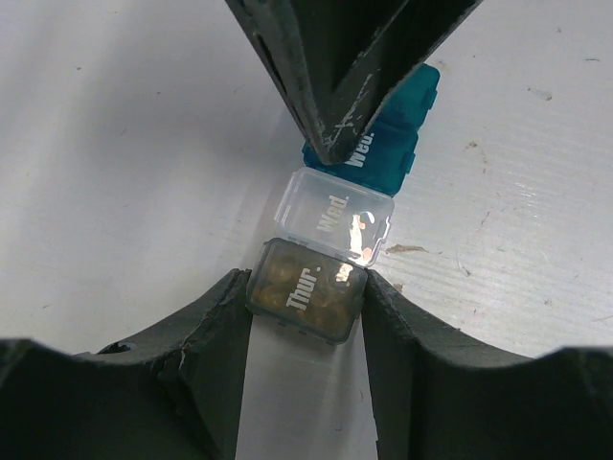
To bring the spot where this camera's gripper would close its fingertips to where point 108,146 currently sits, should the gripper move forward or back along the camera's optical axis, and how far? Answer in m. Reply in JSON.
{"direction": "forward", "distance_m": 0.022}

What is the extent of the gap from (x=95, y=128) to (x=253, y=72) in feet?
0.256

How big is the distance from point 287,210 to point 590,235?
127 mm

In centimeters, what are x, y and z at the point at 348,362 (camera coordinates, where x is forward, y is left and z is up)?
(14.8, -1.6, -5.1)

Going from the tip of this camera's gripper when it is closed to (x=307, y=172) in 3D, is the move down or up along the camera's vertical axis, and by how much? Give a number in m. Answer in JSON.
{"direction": "up", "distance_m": 0.041}

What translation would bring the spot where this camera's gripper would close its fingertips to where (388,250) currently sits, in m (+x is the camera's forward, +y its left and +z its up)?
(0.007, -0.034, 0.011)

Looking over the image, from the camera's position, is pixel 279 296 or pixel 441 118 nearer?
pixel 279 296

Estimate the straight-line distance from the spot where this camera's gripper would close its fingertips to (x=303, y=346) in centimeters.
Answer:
2.7

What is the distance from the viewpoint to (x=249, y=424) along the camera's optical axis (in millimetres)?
145

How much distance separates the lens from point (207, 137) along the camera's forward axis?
0.559 ft

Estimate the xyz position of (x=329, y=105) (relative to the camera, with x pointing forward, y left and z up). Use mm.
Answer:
(96, -6, 33)

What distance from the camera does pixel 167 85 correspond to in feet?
0.579

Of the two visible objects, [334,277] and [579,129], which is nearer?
[334,277]

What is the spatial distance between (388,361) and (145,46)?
0.592ft

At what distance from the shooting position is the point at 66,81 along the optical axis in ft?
0.586

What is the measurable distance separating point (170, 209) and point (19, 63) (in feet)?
0.361

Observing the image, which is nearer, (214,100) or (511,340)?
(511,340)

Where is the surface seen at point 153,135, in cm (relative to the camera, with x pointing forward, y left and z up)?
(17.1, 7.0, 4.5)

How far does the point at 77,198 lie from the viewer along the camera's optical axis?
0.546 feet

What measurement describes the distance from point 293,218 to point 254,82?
7.7cm

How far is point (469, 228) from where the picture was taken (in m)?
0.158

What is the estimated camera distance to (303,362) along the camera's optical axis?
149 millimetres

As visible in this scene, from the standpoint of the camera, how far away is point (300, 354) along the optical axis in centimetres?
15.0

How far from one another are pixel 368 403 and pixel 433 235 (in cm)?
7.3

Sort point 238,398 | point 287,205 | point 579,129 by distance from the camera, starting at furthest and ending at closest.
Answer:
point 579,129 → point 287,205 → point 238,398

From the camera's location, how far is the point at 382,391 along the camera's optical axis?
4.10 inches

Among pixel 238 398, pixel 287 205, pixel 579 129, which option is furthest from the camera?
pixel 579 129
